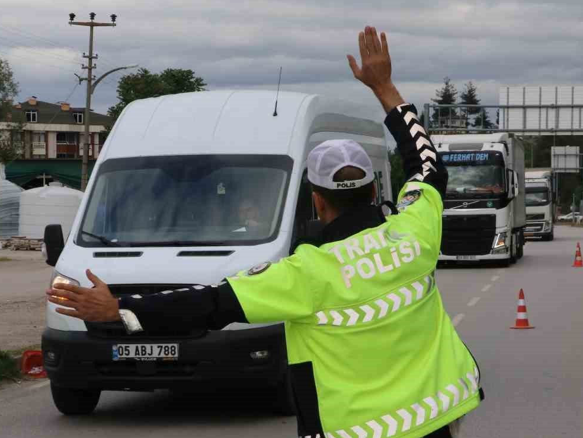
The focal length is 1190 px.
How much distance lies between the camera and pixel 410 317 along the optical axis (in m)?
3.29

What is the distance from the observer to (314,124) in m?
10.8

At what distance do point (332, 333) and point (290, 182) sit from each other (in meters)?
6.71

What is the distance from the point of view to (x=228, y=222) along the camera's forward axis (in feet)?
31.9

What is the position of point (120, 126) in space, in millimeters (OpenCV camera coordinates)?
(-1546, -839, 10809)

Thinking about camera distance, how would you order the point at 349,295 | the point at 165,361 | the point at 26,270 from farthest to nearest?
the point at 26,270, the point at 165,361, the point at 349,295

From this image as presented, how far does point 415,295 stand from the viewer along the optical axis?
3.32 metres

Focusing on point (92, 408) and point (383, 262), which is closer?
point (383, 262)

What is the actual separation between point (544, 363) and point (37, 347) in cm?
561

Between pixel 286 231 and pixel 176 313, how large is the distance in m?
6.39

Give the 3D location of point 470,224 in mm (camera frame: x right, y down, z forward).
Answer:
(4723, 135, 31596)

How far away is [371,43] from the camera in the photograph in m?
4.02

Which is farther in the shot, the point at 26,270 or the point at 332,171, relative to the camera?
the point at 26,270

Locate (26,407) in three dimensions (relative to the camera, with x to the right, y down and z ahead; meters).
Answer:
(-2.26, 1.60, 10.08)

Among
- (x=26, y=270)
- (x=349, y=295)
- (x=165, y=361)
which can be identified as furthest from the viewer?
(x=26, y=270)

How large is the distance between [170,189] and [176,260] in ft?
3.98

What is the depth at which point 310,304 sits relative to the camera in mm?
3150

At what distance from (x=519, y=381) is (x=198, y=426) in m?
3.52

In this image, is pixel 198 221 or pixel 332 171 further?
pixel 198 221

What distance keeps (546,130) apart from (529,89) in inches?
83.5

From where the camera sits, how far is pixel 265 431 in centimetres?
874

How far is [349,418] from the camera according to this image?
10.5 feet

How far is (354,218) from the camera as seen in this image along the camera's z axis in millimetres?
3350
